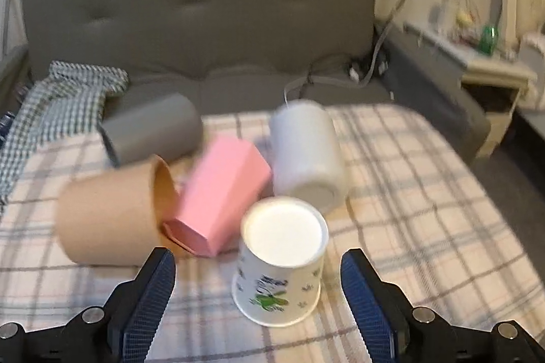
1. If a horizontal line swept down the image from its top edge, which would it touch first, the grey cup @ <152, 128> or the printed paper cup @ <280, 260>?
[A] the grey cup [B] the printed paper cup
A
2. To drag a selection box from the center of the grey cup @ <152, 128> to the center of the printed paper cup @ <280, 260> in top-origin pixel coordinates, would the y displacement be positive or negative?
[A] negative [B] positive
B
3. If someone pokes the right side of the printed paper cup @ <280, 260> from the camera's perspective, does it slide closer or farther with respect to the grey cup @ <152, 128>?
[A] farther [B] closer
B
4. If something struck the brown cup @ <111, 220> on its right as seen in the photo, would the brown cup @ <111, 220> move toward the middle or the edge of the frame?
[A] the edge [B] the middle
A
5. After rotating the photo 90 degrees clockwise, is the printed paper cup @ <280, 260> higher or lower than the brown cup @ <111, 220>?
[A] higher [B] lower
B
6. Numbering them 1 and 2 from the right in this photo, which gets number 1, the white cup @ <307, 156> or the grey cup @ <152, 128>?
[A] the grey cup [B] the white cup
B
